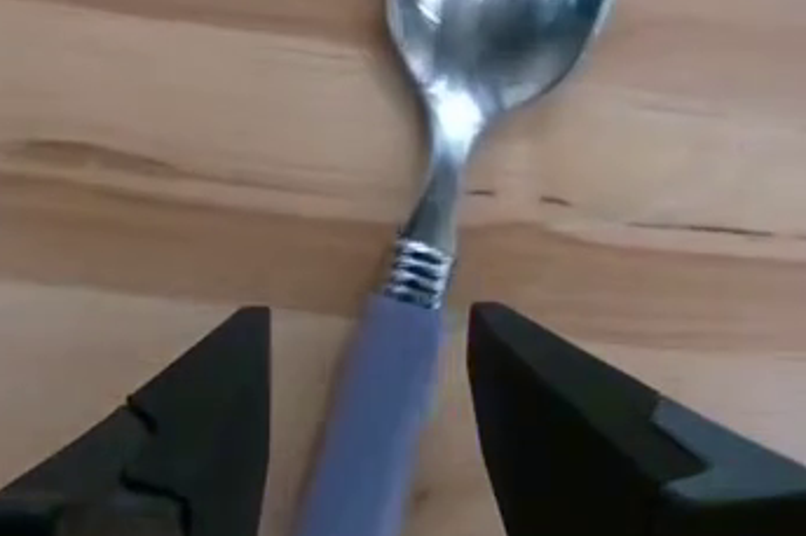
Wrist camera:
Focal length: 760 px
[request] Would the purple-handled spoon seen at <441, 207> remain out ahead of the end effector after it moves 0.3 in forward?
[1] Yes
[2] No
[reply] 1
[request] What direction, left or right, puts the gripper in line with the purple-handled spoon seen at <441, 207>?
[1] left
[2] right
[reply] 2
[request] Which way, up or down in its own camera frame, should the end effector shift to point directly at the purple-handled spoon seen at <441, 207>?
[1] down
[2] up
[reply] 2
